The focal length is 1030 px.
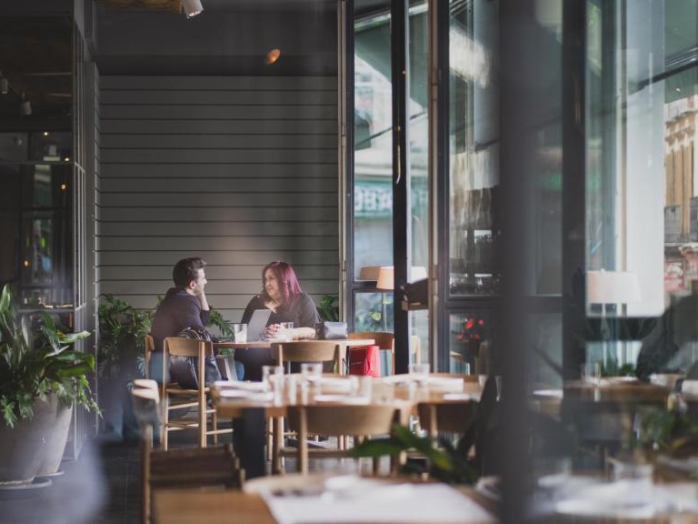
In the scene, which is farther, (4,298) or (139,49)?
(139,49)

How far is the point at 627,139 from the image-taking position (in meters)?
4.83

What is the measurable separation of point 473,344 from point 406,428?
2398mm

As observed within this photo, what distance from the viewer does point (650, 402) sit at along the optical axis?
3.44 metres

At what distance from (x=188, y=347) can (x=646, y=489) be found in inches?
210

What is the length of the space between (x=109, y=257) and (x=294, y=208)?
197cm

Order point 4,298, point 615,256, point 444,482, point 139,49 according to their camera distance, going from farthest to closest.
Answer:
point 139,49, point 4,298, point 615,256, point 444,482

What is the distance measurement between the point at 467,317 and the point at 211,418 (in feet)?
14.2

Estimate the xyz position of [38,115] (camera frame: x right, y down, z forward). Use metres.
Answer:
(-2.55, -1.20, 8.35)

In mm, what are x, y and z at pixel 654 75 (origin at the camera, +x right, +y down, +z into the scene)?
(1467, -892, 4971)

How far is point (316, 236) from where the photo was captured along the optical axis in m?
10.7

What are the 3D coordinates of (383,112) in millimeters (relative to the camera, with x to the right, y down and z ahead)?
(323, -1382, 9492)

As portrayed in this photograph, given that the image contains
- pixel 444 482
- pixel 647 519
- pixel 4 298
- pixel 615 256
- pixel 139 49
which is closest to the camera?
pixel 647 519

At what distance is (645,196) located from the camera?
15.7 feet

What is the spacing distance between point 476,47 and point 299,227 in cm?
527

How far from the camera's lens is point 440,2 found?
596 cm

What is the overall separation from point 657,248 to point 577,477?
237 cm

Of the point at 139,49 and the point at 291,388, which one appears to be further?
the point at 139,49

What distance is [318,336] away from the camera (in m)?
8.26

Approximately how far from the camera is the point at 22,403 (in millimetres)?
6580

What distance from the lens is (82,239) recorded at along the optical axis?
29.3 feet

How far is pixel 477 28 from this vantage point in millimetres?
5686

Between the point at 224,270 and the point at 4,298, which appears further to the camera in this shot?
the point at 224,270
